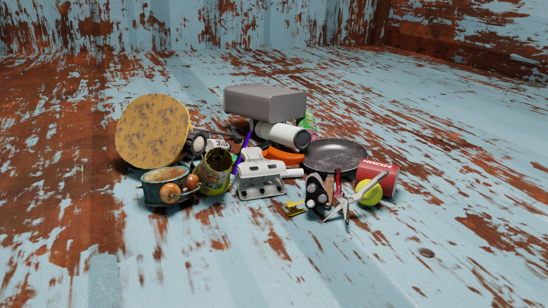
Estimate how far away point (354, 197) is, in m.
0.921
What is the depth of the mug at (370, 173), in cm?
103.5
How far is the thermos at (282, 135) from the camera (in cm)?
125.0
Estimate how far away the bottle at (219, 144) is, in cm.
119.1
